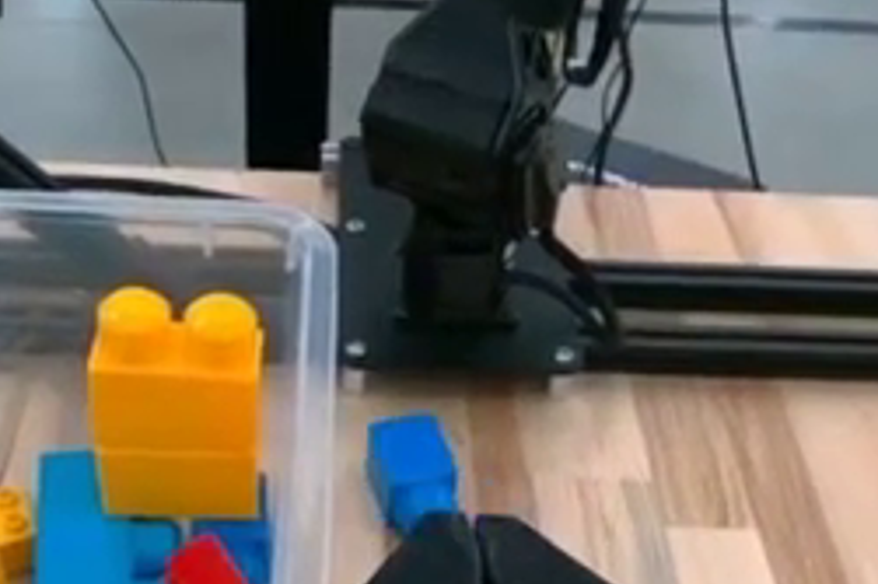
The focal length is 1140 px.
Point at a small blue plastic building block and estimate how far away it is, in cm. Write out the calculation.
Position in the image: (411, 452)
Edge pixels: (371, 484), (454, 457)
Span in pixels = √((454 - 371)² + (484 - 457)²) = 87 px
Real span ≈ 4.0 cm
Distance from the camera = focal length · real span / span in pixels = 1140 · 4.0 / 87 = 52.4 cm
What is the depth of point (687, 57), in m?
2.83
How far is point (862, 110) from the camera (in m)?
2.68
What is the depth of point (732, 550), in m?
0.52
